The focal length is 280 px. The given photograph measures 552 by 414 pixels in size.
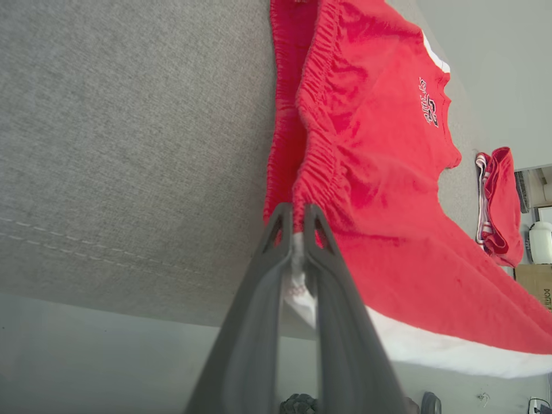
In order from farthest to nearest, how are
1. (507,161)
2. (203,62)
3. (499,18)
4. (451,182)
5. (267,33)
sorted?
1. (499,18)
2. (507,161)
3. (451,182)
4. (267,33)
5. (203,62)

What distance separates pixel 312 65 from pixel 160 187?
11.7 centimetres

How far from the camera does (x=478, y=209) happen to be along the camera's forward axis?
43.5 cm

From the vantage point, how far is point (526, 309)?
0.735 ft

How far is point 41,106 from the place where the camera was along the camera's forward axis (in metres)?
0.115

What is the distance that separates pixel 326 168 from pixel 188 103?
0.083 meters

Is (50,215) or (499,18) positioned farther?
(499,18)

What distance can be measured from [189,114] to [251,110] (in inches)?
1.54

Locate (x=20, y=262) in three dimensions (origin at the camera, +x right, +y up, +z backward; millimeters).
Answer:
(-115, -25, -128)

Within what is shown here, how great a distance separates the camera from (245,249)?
0.178m

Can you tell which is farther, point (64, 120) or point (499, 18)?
point (499, 18)

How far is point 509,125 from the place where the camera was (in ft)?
3.149

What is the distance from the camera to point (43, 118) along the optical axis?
11.6 cm

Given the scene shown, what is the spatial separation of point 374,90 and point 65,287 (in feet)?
0.840

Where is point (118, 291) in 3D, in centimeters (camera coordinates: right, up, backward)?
(-8.4, -4.6, -15.4)

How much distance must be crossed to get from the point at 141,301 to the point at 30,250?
5.9cm

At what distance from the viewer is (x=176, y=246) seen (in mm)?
156

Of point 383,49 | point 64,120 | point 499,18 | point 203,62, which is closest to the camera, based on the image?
point 64,120

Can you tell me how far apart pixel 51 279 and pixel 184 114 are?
10.3 centimetres

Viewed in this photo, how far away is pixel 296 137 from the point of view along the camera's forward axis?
0.172 m

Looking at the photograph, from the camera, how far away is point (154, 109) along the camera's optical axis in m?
0.139

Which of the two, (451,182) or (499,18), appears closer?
(451,182)

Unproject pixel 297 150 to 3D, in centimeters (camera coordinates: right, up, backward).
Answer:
(1.3, 3.4, -17.0)
